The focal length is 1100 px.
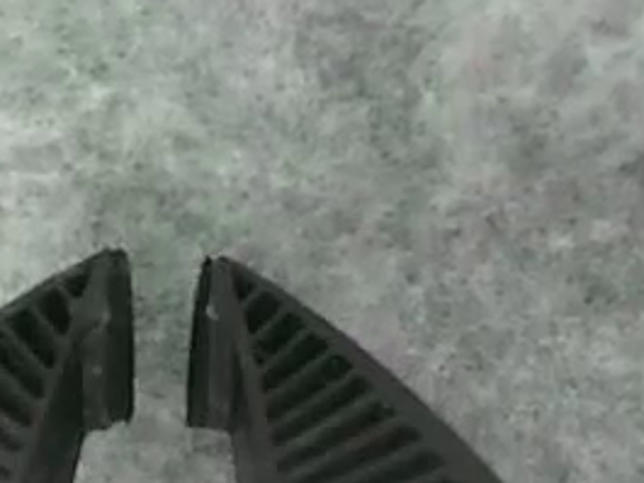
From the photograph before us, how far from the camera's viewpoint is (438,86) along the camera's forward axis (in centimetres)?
13.3

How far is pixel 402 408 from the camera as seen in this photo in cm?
10.3

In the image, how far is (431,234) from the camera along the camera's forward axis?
0.136 metres

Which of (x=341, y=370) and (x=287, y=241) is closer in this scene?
(x=341, y=370)

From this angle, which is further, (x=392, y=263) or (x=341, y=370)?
(x=392, y=263)

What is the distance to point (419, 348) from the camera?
0.139 metres

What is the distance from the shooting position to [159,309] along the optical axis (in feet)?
0.428

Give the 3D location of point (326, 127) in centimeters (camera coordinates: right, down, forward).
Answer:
(0.1, -1.3, 13.1)

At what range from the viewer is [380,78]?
0.431 ft

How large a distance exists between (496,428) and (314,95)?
0.153 feet

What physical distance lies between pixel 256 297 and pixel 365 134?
2.7 cm

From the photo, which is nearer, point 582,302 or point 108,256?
point 108,256

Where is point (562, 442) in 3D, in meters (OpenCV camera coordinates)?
(0.029, 0.024, 0.145)

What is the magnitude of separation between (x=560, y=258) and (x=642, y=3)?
32mm

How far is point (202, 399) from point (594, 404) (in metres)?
0.054

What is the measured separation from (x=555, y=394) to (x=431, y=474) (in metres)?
0.051

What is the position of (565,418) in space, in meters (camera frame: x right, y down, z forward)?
(0.029, 0.021, 0.145)

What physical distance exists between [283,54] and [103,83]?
21 mm

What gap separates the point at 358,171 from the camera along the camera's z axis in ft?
0.435

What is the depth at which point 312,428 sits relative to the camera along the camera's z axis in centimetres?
10.2

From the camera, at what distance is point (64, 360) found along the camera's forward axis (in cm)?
10.4
